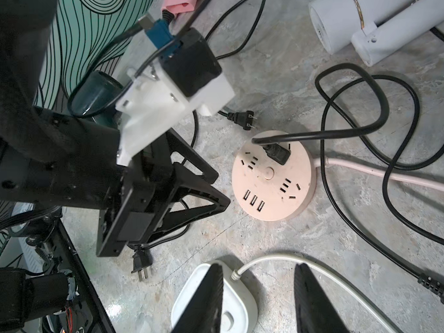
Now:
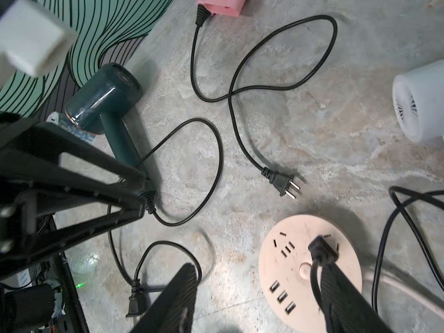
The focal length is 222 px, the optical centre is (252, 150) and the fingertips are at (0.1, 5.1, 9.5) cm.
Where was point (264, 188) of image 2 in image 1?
[233, 132]
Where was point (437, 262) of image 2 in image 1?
[369, 138]
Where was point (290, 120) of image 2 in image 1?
[246, 74]
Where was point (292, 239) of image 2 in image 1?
[255, 154]
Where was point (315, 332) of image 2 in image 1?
[282, 216]
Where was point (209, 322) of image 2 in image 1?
[203, 254]
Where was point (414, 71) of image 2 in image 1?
out of view
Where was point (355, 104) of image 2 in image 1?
[292, 46]
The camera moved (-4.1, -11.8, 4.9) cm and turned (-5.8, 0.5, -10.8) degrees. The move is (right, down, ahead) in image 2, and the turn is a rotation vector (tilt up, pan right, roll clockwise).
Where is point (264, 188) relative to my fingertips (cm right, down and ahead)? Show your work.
In image 1: (233, 132)
Lens distortion: small
Corrected for the turn = (233, 132) rotated by (5.8, -0.5, 10.8) degrees = (237, 106)
Parallax in y = 106 - 188 = -82 px
Pixels from centre = 106 - 150 = -44 px
Depth = (focal length × move down - pixels from centre × move ahead) / parallax = (222 × (-11.8) - (-44) × 4.9) / (-82) = (-2619.6 - (-215.6)) / (-82) = -2404 / (-82) = 29.3 cm
Right of the camera ≈ 1.5 cm
Down from the camera ≈ 4.7 cm
From the fingertips = (right, down, depth) - fingertips = (1.5, 4.7, 29.3) - (0.1, 5.1, 9.5) = (1.4, -0.4, 19.8) cm
Is that point where the fingertips would close? no
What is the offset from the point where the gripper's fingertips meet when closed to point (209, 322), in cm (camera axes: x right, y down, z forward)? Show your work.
In image 1: (203, 254)
Lens distortion: small
Corrected for the turn = (203, 254) rotated by (5.8, -0.5, 10.8) degrees = (187, 217)
Parallax in y = 217 - 322 = -105 px
Pixels from centre = 217 - 150 = 67 px
Depth = (focal length × move down - pixels from centre × move ahead) / parallax = (222 × (-11.8) - 67 × 4.9) / (-105) = (-2619.6 - 328.3) / (-105) = -2947.9 / (-105) = 28.1 cm
Right of the camera ≈ -5.6 cm
Down from the camera ≈ 20.4 cm
From the fingertips = (right, down, depth) - fingertips = (-5.6, 20.4, 28.1) - (0.1, 5.1, 9.5) = (-5.7, 15.3, 18.6) cm
Is that point where the fingertips would close? no
